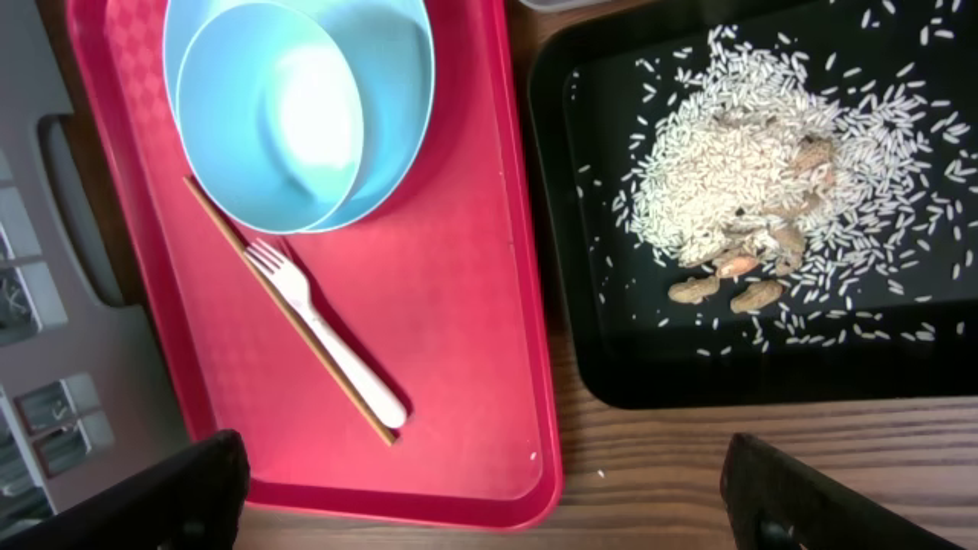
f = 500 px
Q1. you're the gripper. is the pale blue bowl at (269, 112) less than 5 inches from your fingertips? Answer yes or no.
A1. no

Q2. The gripper must shift which way to line up with the black tray at (644, 367), left or right?
A2. right

Q3. How much distance separates the camera from the thin wooden stick at (286, 310)? Measure in inches.
A3. 13.6

Q4. Right or left: which way to slide the gripper toward the thin wooden stick at (286, 310)?
A4. left

Q5. How far forward, along the gripper's axis, is the black tray at (644, 367) from the tips of the jaws? Measure in inches.
A5. 6.5

